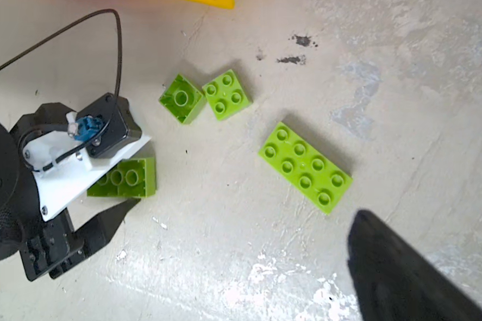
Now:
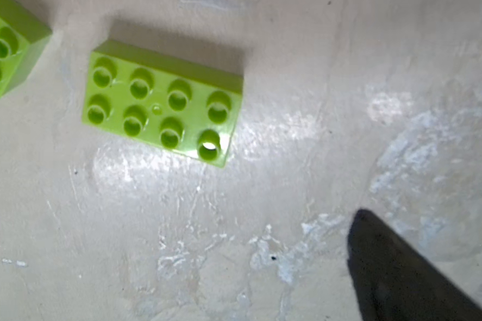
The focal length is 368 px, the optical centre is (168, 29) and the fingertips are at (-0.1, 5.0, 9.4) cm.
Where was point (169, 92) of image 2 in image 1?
[313, 159]
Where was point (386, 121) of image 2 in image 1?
[428, 239]
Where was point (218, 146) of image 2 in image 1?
[329, 200]
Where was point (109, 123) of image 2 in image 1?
[273, 161]
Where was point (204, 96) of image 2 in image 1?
[331, 170]
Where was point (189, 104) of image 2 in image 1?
[322, 171]
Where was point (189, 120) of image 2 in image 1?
[317, 179]
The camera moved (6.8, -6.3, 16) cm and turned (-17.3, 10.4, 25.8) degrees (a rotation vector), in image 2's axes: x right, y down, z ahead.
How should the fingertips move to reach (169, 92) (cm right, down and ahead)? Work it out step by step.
In image 1: (313, 159)
Lens distortion: small, but non-square pixels can throw off triangulation
Depth ≈ 14.4 cm
Right of the camera ≈ 0.0 cm
Down from the camera ≈ 2.3 cm
From the fingertips = (right, down, depth) − fingertips = (0.0, 2.3, 14.4) − (-0.1, 5.0, 9.4) = (0.1, -2.7, 5.0) cm
Between the fingers? no
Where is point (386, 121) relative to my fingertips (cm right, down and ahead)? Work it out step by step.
In image 1: (428, 239)
Lens distortion: small, but non-square pixels can throw off triangulation
Depth ≈ 15.1 cm
Right of the camera ≈ 8.9 cm
Down from the camera ≈ 3.5 cm
From the fingertips = (right, down, depth) − fingertips = (8.9, 3.5, 15.1) − (-0.1, 5.0, 9.4) = (9.0, -1.5, 5.7) cm
Between the fingers? no
